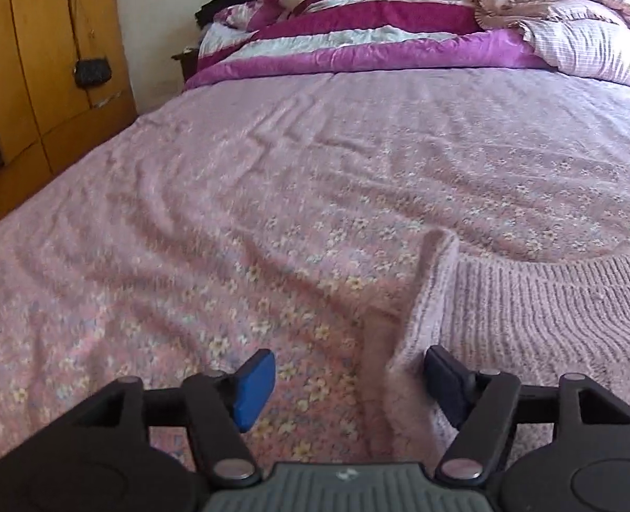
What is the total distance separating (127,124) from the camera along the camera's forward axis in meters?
2.236

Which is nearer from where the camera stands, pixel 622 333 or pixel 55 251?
pixel 622 333

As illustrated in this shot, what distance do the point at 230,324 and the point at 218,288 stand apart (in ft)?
0.121

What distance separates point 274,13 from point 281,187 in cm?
154.4

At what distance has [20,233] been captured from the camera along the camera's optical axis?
38.7cm

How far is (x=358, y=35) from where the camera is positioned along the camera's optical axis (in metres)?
1.188

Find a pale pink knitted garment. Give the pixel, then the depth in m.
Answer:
(578, 317), 0.163 m

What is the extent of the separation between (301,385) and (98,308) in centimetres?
16.5

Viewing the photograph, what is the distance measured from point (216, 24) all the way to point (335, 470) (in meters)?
1.975

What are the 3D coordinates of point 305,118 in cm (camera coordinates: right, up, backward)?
(-1.7, 22.0, -59.9)

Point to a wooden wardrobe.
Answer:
(12, 44)

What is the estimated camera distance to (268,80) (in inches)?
38.76

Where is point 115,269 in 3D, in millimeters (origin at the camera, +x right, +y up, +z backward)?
(-159, -10, -281)

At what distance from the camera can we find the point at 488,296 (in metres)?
0.184

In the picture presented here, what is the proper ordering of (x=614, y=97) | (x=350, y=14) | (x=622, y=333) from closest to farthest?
(x=622, y=333)
(x=614, y=97)
(x=350, y=14)

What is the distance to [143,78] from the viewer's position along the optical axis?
85.46 inches

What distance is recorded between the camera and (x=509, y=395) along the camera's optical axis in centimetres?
8.1

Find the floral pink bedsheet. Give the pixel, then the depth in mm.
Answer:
[290,191], 363 mm

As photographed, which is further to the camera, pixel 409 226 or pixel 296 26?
pixel 296 26

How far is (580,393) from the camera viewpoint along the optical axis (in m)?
0.075
